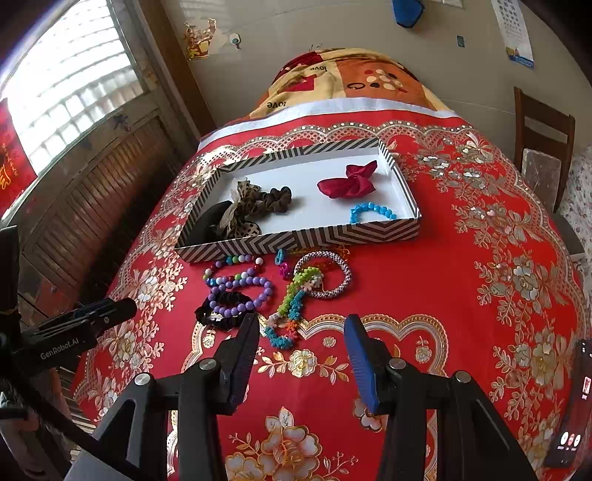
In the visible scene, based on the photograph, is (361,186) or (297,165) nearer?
(361,186)

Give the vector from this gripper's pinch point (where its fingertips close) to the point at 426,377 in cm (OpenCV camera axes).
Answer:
(4.8, 0.8, -5.9)

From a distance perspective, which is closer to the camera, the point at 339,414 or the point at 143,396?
the point at 143,396

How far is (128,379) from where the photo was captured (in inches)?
8.91

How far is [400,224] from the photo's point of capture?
9.18 inches

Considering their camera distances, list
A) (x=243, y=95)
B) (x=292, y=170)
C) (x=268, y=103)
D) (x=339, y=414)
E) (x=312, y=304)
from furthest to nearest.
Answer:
(x=243, y=95)
(x=268, y=103)
(x=292, y=170)
(x=312, y=304)
(x=339, y=414)

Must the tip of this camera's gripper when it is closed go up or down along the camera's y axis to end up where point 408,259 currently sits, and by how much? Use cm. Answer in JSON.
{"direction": "up", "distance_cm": 4.1}

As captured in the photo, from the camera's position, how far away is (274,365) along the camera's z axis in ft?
0.681

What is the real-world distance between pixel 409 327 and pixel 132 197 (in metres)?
0.737

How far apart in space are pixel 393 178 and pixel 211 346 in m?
0.340

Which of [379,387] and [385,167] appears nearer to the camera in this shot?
[379,387]

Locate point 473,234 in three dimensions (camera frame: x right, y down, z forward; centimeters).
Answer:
(23.2, -3.8, 23.4)

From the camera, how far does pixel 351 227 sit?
24.3cm

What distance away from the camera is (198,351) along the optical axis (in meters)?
0.235

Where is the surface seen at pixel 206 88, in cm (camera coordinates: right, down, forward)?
(-37.3, -71.0, 67.0)

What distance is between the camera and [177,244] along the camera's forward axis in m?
0.304

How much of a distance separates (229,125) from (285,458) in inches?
27.39

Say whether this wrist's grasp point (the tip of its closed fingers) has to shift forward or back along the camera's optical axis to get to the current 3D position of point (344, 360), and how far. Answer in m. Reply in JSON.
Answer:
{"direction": "forward", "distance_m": 0.065}

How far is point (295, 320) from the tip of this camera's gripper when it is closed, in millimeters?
103

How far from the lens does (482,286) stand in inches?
7.57

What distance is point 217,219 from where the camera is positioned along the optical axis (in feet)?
1.038

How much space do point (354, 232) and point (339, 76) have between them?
58.8 centimetres

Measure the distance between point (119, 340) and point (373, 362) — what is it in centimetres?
38.4

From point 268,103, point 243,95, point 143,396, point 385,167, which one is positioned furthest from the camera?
point 243,95

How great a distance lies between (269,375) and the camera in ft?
0.663

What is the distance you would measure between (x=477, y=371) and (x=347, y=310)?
0.152 m

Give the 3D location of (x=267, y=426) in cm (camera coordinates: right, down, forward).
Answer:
(-2.8, 15.1, 17.1)
